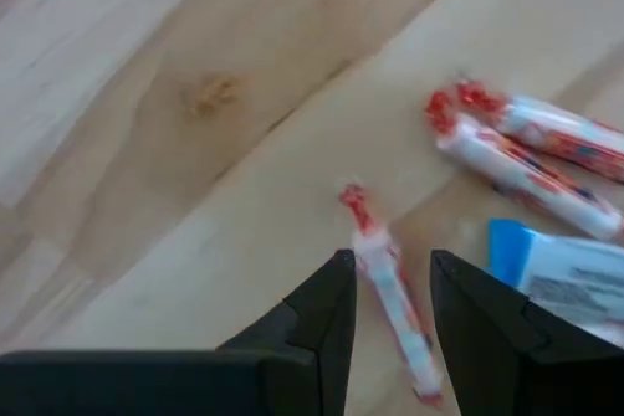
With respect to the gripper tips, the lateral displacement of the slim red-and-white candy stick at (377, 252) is 4 mm left.
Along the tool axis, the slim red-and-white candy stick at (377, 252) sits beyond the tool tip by 14 mm.
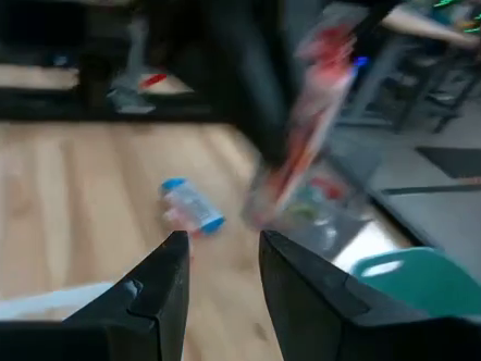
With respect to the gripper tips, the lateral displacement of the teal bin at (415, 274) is 205 mm right.
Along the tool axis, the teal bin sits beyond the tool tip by 203 mm.
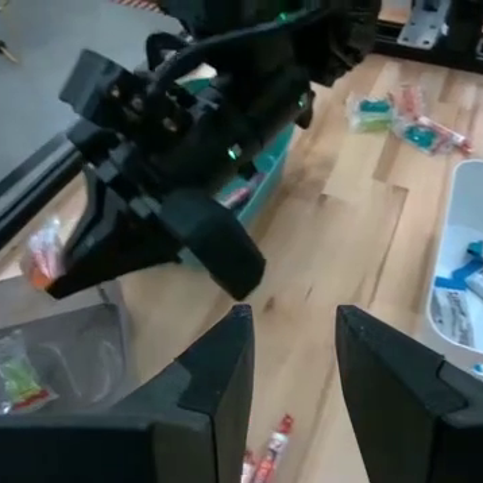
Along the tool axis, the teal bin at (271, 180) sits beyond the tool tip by 356 mm.
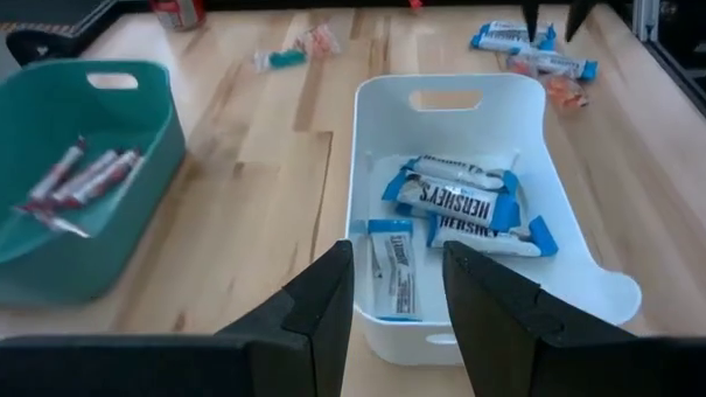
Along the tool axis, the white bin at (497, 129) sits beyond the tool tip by 215 mm.
